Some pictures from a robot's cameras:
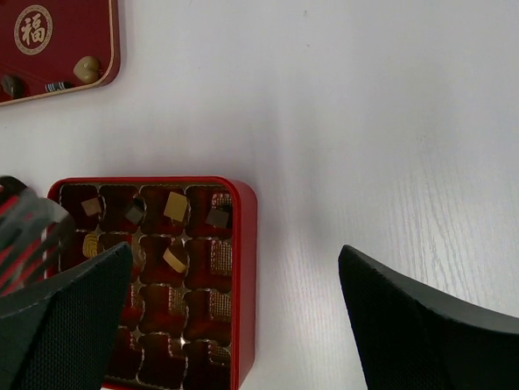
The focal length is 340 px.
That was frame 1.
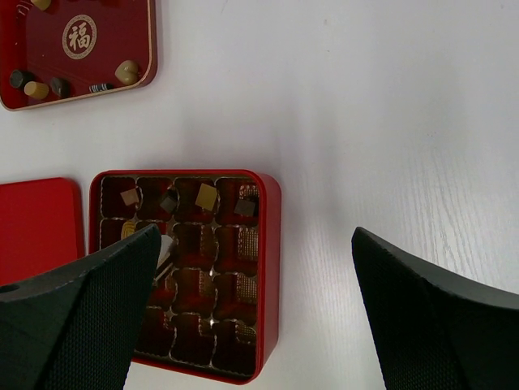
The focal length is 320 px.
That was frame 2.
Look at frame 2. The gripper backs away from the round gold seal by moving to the right.
